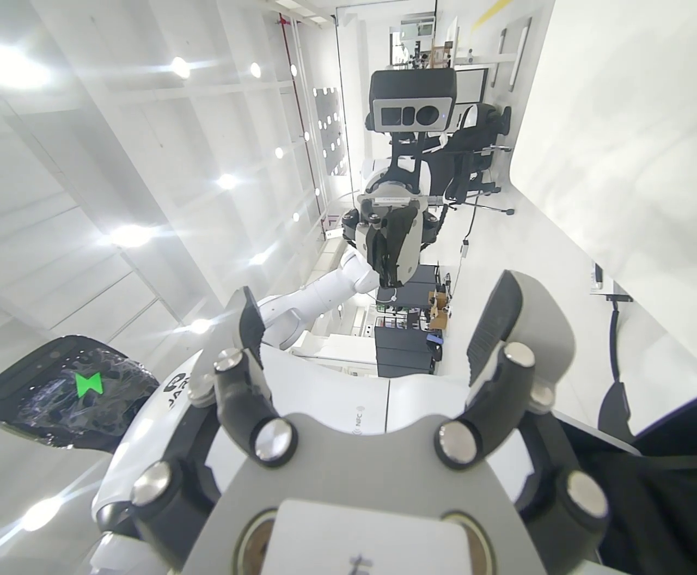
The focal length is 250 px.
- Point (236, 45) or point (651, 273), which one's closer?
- point (651, 273)
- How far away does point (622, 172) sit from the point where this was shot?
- roughly 280 mm
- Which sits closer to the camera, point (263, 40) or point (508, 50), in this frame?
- point (508, 50)
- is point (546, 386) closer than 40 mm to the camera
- no
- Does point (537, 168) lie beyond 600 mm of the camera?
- no
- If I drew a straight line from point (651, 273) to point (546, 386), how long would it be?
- roughly 285 mm
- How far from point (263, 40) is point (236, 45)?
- roughly 906 mm
